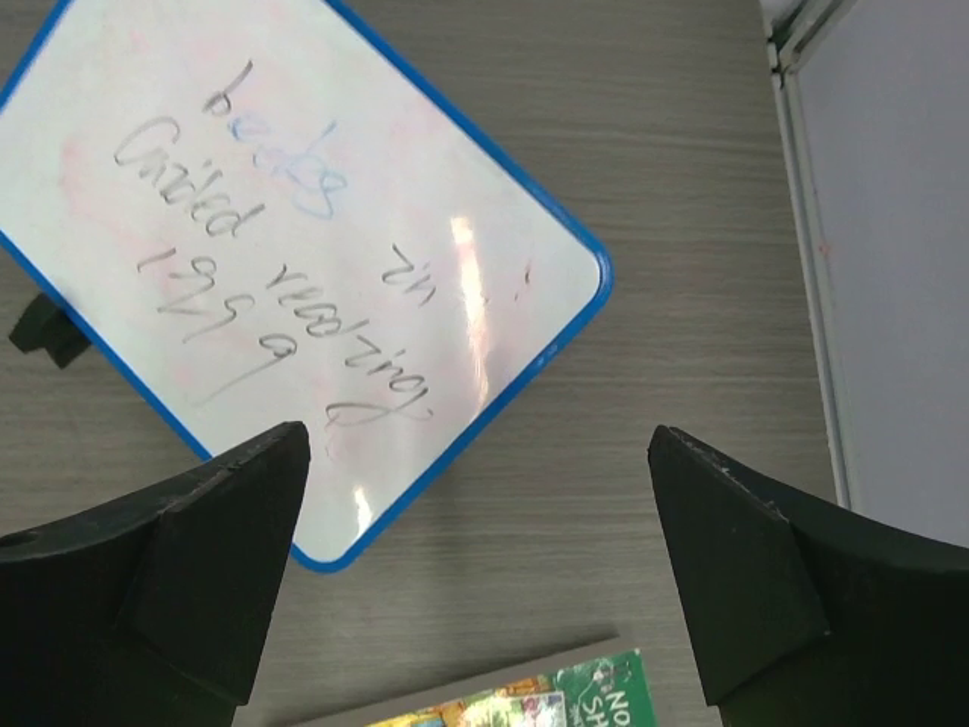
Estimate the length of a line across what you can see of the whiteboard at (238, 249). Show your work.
Actual size ≈ 21.0 cm
Edges: (121, 369), (414, 72)
Size in the image = √((414 - 121)² + (369 - 72)²) = 417 px
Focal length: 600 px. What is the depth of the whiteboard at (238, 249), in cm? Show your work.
Distance from the camera = focal length × actual size / size in the image = 600 × 21.0 / 417 = 30.2 cm
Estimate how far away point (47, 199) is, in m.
0.30
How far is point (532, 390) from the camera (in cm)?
36.4
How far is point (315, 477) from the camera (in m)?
0.29
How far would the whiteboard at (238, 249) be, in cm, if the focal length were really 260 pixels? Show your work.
Distance from the camera = focal length × actual size / size in the image = 260 × 21.0 / 417 = 13.1 cm
